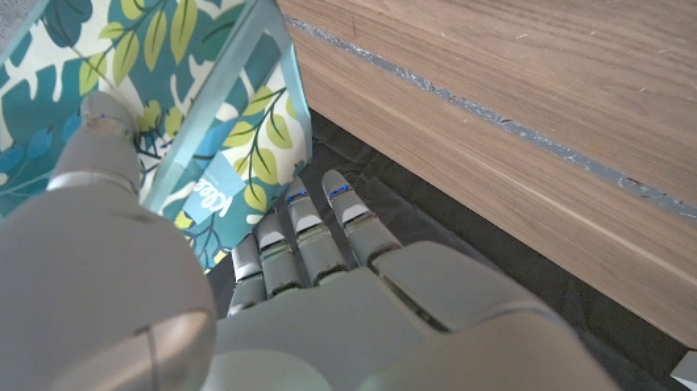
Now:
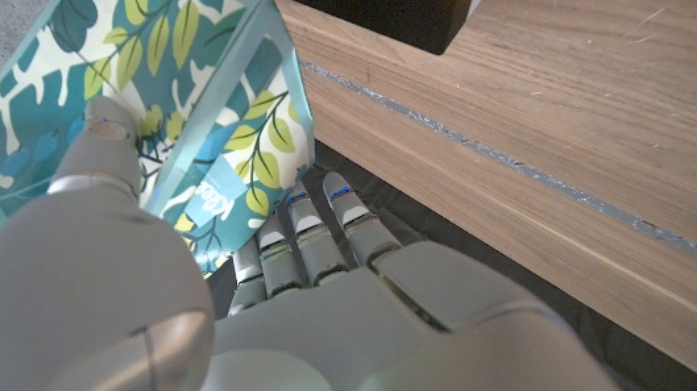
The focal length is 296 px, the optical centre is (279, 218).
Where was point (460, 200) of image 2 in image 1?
[449, 166]
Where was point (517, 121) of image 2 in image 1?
[502, 71]
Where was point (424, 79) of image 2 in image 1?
[409, 29]
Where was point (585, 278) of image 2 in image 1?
[571, 245]
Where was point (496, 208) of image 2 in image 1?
[484, 173]
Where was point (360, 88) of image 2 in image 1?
[347, 45]
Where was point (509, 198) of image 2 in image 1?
[496, 160]
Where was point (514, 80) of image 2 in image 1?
[499, 23]
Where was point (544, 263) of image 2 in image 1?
[532, 231]
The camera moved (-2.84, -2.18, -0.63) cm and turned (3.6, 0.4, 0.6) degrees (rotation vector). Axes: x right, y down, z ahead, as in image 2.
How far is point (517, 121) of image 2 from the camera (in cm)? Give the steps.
In image 1: (502, 71)
Lens distortion: small, but non-square pixels can throw off triangulation
Estimated depth ≈ 28.1 cm
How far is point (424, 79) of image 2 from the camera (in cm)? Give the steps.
In image 1: (409, 29)
Lens distortion: small, but non-square pixels can throw off triangulation
Estimated depth ≈ 32.0 cm
